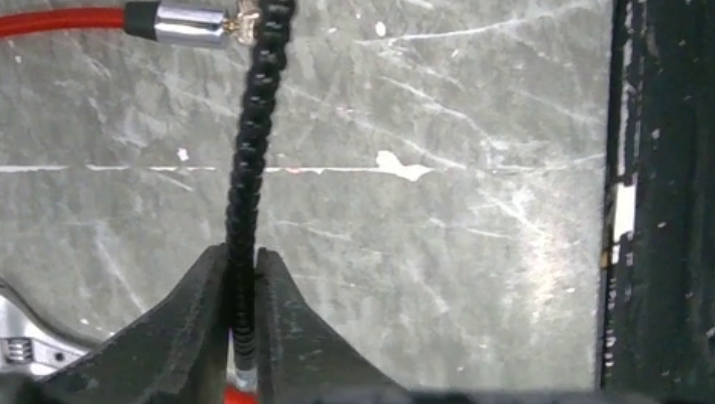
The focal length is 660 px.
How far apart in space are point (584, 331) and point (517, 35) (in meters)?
0.185

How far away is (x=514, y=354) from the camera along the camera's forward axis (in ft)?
1.398

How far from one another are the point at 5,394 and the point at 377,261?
1.262 ft

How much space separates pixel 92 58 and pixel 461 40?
22.6cm

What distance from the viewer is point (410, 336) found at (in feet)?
1.385

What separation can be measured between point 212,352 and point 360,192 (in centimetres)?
32.5

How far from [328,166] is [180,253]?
4.28 inches

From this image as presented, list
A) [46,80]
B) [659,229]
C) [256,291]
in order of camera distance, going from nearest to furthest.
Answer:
1. [256,291]
2. [46,80]
3. [659,229]

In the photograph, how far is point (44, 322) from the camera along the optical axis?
412 millimetres

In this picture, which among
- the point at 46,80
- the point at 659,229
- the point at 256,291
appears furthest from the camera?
the point at 659,229

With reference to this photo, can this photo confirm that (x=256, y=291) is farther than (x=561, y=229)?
No

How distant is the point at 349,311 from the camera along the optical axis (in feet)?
1.373

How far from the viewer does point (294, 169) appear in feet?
1.330

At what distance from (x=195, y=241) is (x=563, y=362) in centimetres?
24.0

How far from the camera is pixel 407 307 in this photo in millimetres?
420

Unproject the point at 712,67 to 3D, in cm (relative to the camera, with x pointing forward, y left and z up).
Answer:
(40.6, -20.3, 7.8)

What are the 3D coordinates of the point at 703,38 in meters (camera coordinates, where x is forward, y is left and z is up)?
(0.404, -0.198, 0.095)

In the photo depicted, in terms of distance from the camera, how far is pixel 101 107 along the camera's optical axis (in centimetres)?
39.6

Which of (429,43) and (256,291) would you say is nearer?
(256,291)

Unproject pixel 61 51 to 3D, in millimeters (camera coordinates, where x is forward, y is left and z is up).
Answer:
(390, 186, 95)

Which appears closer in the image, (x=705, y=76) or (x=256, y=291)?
(x=256, y=291)

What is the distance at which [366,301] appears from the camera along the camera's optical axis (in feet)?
1.372

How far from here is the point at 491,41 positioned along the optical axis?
0.401 meters
